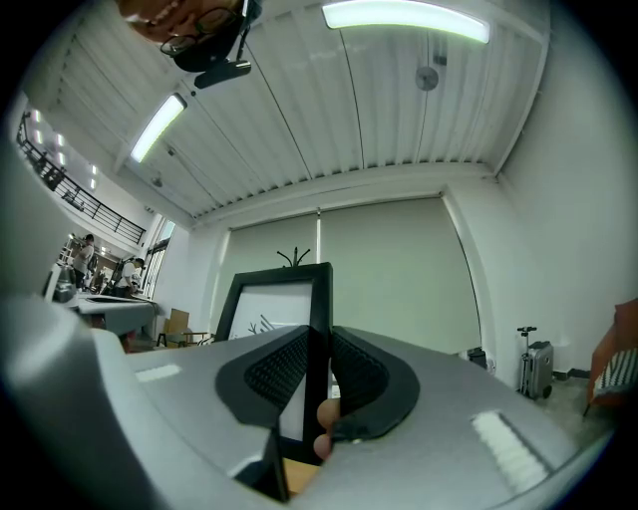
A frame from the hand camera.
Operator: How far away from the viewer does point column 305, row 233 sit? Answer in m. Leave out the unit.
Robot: 2.04
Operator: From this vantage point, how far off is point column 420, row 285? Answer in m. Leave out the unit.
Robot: 1.37
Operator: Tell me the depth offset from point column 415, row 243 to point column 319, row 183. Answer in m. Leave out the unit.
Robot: 0.38
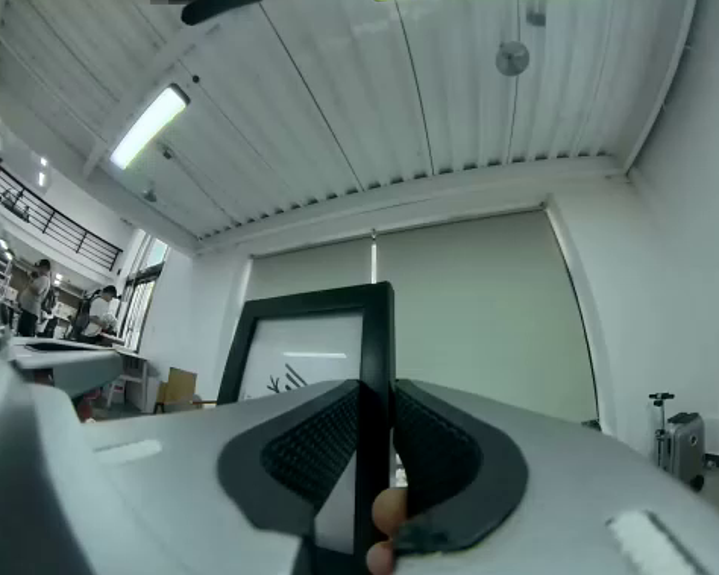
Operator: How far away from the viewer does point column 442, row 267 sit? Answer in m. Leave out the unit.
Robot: 1.94
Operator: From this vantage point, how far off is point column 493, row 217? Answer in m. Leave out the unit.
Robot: 1.89
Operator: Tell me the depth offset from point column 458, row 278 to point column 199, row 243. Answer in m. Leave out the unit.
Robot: 1.38
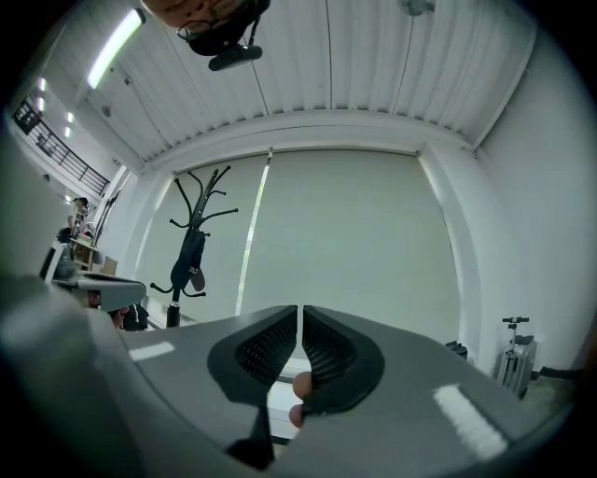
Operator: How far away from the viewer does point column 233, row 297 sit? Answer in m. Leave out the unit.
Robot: 0.97
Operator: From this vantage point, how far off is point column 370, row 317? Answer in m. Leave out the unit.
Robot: 0.80
